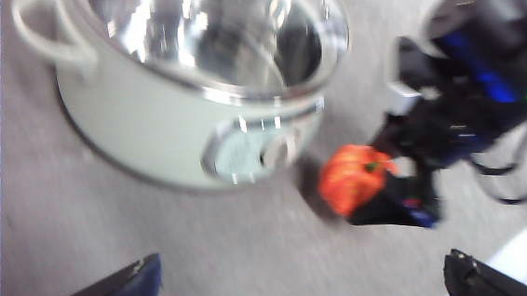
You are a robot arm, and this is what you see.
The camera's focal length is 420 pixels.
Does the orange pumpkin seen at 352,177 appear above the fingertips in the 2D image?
Yes.
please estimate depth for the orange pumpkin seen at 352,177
That's 39.4cm.
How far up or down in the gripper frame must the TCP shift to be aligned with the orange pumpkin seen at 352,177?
It's 6.4cm down in the gripper's frame.
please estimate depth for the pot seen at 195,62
That's 48.8cm.
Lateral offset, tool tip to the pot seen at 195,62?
Maybe 12.5cm left.
